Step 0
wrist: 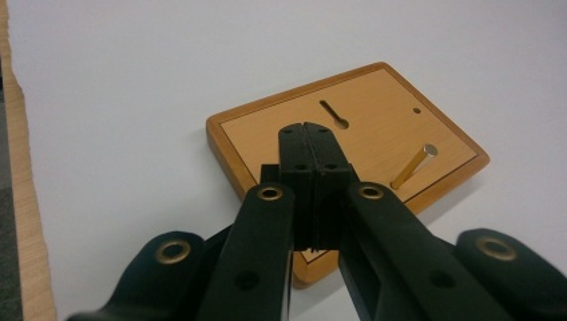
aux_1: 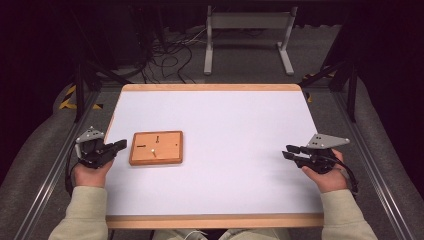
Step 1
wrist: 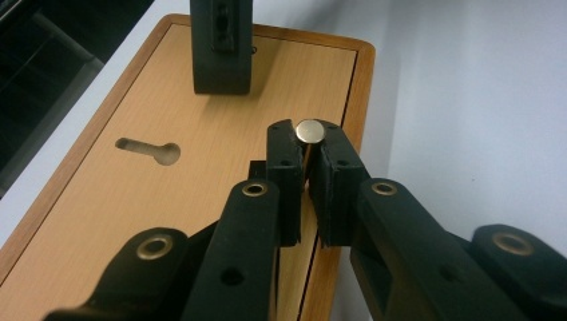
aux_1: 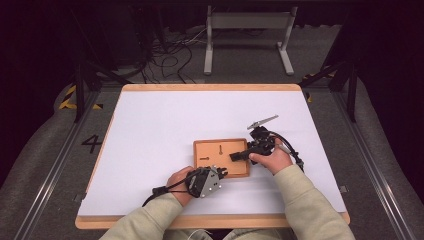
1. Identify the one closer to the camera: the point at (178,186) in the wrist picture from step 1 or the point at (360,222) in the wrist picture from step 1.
point at (360,222) in the wrist picture from step 1
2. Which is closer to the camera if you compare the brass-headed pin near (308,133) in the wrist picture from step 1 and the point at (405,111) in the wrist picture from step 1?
brass-headed pin near (308,133) in the wrist picture from step 1
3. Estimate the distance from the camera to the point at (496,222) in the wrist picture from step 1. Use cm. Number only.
10.2
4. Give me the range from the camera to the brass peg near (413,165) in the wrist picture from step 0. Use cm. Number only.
16.1
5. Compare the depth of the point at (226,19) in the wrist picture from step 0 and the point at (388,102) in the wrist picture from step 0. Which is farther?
point at (226,19) in the wrist picture from step 0
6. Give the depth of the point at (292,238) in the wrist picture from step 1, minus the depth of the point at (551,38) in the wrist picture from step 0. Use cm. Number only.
-32.6
